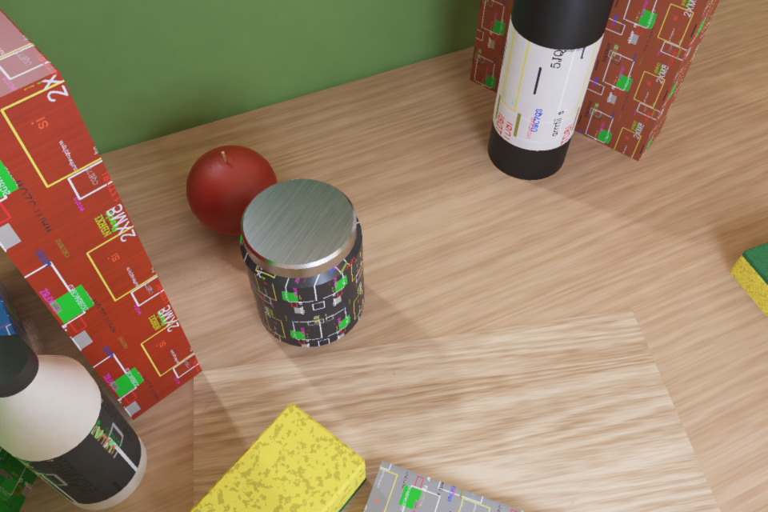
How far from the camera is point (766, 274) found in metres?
0.550

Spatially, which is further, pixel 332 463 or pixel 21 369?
pixel 332 463

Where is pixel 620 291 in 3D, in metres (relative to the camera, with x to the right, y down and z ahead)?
(0.201, 0.030, 0.577)

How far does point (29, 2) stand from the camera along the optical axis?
53.6 cm

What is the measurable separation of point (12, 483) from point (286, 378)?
0.197 m

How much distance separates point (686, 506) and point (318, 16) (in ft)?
1.716

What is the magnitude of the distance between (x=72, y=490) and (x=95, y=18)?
37.5cm

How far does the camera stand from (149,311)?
440 millimetres

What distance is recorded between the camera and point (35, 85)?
0.957 feet

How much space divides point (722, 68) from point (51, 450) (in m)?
0.740

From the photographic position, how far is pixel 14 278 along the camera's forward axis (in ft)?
1.913

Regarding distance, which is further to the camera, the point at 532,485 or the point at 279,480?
the point at 532,485

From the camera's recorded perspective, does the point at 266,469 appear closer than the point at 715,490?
Yes

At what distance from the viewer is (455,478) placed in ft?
1.585

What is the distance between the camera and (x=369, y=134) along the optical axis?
687mm

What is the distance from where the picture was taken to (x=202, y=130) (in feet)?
2.262

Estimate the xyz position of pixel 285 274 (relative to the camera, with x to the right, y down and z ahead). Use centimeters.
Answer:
(-6.7, 1.3, 46.3)

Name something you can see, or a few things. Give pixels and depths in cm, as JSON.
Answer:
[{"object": "bottle", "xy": [66, 427], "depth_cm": 38.2}]
